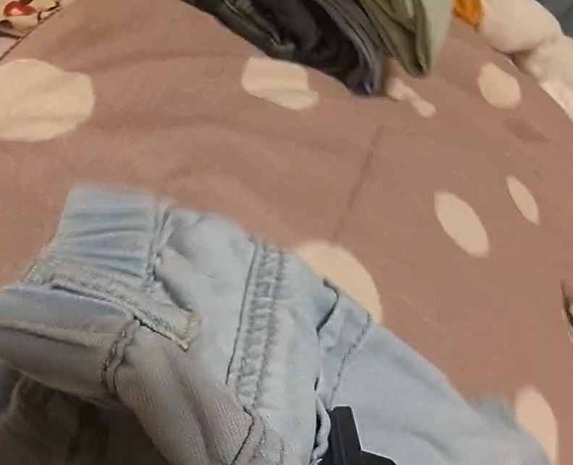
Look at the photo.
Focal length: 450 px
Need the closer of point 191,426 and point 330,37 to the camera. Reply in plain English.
Should be point 191,426.

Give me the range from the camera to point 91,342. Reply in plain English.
I'd say 8.4 centimetres.

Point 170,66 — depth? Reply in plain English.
Around 27.8 centimetres.

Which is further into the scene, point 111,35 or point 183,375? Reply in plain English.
Probably point 111,35.

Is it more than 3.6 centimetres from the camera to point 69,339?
Yes

